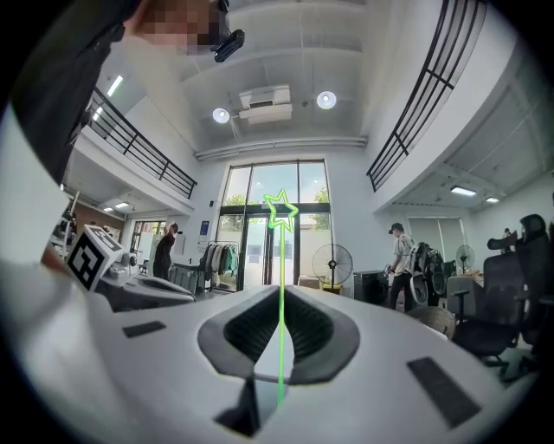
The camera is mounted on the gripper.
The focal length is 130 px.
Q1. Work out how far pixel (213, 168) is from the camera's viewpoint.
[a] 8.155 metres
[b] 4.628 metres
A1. b

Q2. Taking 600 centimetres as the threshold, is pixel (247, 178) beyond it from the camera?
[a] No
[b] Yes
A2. a

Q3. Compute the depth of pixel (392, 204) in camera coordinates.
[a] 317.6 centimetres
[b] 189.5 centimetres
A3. a

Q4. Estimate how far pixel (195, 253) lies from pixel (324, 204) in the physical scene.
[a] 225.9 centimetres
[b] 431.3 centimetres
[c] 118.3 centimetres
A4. b

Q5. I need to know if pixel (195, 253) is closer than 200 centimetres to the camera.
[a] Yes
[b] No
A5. b

